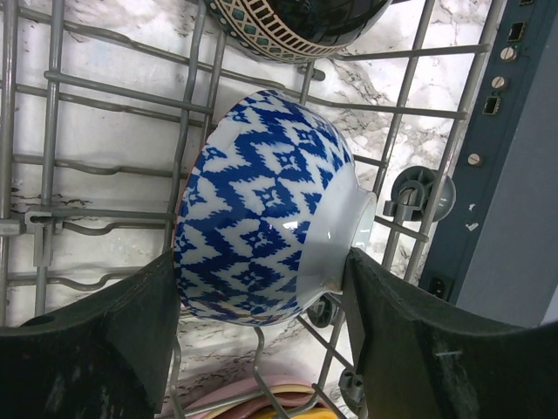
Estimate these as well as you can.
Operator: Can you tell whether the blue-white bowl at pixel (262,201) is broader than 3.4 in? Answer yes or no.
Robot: No.
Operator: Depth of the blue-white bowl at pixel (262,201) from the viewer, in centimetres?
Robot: 11.3 cm.
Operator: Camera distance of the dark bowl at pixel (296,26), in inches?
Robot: 5.8 in.
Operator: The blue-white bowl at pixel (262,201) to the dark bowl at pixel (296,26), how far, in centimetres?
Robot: 8.6 cm.
